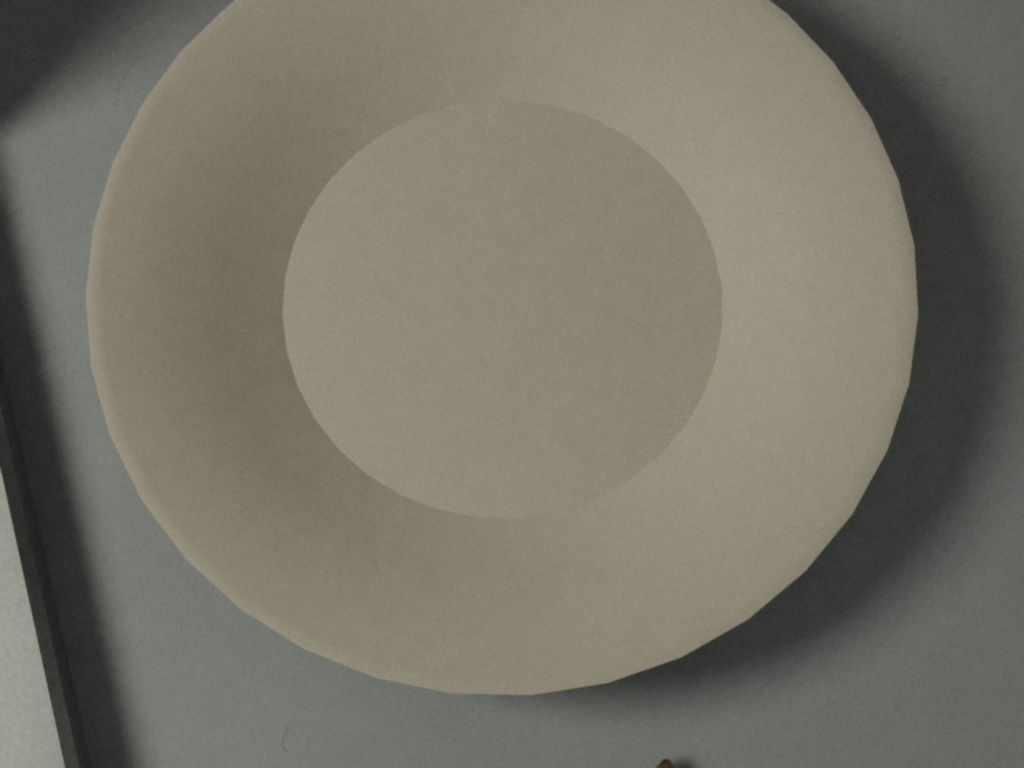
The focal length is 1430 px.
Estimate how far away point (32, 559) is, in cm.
27.4
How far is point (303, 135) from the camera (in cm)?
29.9
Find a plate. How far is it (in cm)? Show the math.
Location: (501, 325)
Endpoints: (90, 347), (913, 347)
Apparent span = 913 - 90 = 823 px
Actual span ≈ 15.7 cm
Distance from the camera = focal length * actual span / apparent span = 1430 * 15.7 / 823 = 27.3 cm
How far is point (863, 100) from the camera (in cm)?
31.0
